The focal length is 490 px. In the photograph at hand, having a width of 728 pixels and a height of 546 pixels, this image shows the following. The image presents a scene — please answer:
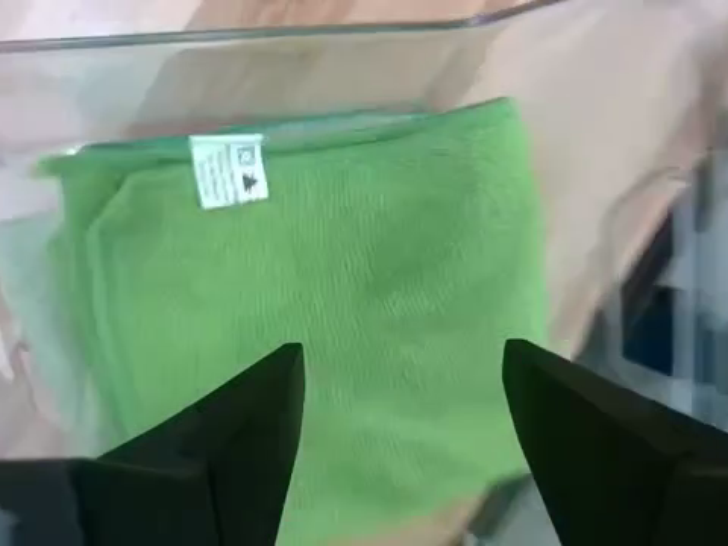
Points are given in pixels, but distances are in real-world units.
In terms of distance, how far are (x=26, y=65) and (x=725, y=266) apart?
339 mm

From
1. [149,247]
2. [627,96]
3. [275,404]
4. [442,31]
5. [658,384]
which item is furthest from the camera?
[658,384]

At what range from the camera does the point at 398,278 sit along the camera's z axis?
0.199 meters

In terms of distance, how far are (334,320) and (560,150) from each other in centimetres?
13.4

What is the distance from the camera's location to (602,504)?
0.232 feet

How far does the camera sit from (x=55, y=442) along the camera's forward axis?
19.1 cm

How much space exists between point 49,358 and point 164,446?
15.9 centimetres

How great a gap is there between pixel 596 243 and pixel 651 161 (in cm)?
5.0

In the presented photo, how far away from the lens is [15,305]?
18.0 centimetres

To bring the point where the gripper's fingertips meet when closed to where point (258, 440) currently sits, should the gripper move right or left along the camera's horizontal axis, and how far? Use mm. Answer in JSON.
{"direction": "left", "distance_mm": 24}

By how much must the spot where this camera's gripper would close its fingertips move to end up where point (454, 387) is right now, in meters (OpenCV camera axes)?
(0.031, 0.030, 0.107)

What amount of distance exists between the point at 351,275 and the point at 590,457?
0.128m

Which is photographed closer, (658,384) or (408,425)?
(408,425)

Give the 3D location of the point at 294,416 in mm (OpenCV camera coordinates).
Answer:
(-13, 28, 95)

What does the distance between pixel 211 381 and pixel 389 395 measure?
73 mm

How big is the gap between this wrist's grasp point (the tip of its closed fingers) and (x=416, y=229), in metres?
0.096

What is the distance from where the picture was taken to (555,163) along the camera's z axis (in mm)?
232

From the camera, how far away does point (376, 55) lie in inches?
7.94

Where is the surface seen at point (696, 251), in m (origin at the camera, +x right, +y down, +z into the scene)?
(0.178, -0.012, 0.263)

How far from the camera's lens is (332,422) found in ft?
0.659

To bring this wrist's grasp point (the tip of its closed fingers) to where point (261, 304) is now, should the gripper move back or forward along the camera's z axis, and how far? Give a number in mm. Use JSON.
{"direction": "forward", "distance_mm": 76}

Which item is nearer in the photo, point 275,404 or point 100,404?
point 275,404

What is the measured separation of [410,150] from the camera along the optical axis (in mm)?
194

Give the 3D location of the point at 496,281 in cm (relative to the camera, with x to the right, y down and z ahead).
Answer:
(5.8, 0.4, 21.5)

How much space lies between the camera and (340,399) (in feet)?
0.658

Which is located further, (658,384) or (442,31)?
(658,384)

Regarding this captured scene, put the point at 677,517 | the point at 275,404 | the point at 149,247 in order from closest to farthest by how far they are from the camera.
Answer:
1. the point at 677,517
2. the point at 275,404
3. the point at 149,247
